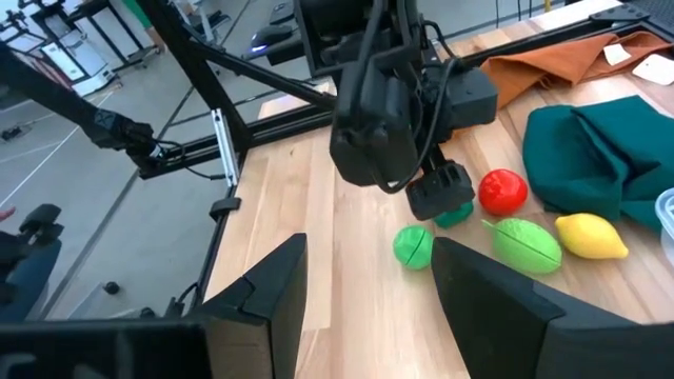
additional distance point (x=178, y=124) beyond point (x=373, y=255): 2.71 m
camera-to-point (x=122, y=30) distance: 4.69 m
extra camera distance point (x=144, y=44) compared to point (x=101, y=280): 2.97 m
